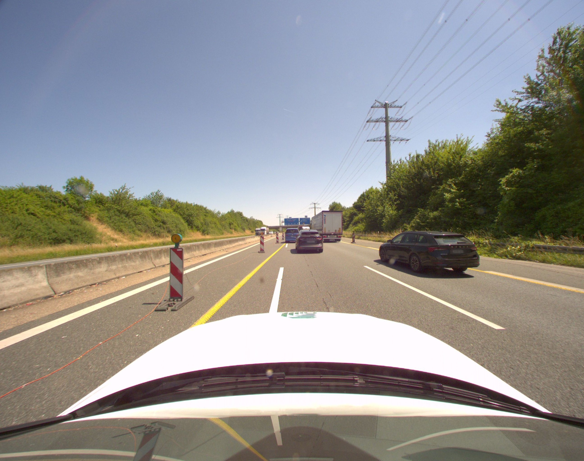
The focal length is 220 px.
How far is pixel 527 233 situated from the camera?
13.1 m

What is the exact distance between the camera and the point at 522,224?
14.4 metres

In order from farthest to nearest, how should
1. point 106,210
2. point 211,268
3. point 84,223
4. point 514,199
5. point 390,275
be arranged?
point 106,210 > point 84,223 > point 514,199 > point 211,268 > point 390,275

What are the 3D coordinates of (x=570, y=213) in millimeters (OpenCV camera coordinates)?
(14050, -809, 11176)

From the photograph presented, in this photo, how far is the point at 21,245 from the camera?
21813 millimetres

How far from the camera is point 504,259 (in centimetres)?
1085

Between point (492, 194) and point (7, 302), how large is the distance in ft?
84.3

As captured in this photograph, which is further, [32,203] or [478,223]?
[32,203]

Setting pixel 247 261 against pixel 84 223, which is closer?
pixel 247 261

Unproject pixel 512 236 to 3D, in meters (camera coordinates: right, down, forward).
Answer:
(13.74, 0.47, 13.84)

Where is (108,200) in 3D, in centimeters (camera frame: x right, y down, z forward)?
(-3416, -517, 3975)

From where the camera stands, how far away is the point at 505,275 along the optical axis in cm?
694

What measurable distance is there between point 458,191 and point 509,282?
16868 millimetres

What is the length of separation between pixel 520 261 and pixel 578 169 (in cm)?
887

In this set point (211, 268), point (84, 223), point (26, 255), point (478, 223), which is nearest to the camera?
point (211, 268)

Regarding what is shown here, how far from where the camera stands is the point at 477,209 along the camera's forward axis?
18.2 m

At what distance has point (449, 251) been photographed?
6496 mm

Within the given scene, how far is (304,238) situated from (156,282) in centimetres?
915

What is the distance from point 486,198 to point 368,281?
1876 cm

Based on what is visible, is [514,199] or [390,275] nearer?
[390,275]

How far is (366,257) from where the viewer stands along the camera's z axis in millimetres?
11951

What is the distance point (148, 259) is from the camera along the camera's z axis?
9.32 m

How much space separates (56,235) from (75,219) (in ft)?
19.9
